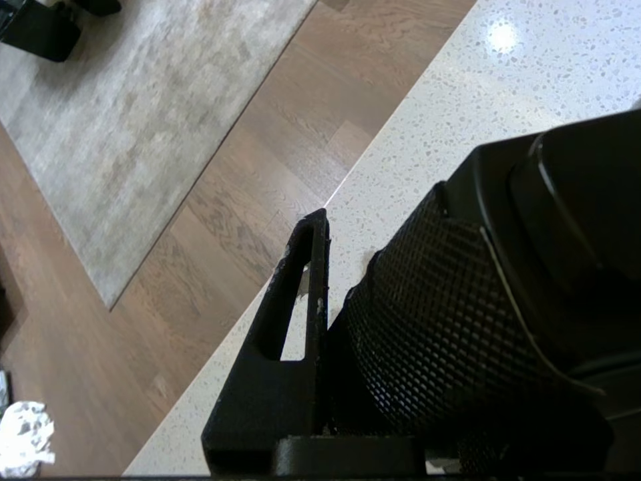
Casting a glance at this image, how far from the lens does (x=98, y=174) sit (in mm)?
2136

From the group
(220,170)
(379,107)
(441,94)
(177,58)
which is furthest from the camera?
(177,58)

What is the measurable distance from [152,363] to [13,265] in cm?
132.3

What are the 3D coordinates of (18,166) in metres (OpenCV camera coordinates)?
(-1.779, -0.439, 2.625)

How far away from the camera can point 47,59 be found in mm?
2468

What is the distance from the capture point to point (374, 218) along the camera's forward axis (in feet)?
1.172

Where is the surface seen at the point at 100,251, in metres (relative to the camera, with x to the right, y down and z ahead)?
(-1.003, 0.051, 2.018)

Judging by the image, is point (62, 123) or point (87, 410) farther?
point (62, 123)

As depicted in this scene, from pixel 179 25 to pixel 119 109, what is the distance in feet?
1.632

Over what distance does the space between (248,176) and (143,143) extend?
0.685 metres

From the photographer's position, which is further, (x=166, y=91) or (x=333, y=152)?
(x=166, y=91)

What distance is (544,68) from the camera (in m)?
0.312

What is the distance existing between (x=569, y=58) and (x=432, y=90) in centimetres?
10.2

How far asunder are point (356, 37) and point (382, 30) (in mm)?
95

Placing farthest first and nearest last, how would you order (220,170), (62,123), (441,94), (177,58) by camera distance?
(62,123) → (177,58) → (220,170) → (441,94)

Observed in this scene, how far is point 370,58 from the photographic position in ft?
4.562

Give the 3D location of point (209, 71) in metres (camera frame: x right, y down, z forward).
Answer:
(-0.452, -0.700, 1.808)

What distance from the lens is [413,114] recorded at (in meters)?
0.358

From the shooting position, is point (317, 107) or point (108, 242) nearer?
point (317, 107)

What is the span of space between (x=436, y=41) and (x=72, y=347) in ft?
6.485

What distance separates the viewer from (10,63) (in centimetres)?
296.4

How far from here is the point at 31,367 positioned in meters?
2.171

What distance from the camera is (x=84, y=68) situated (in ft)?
7.864
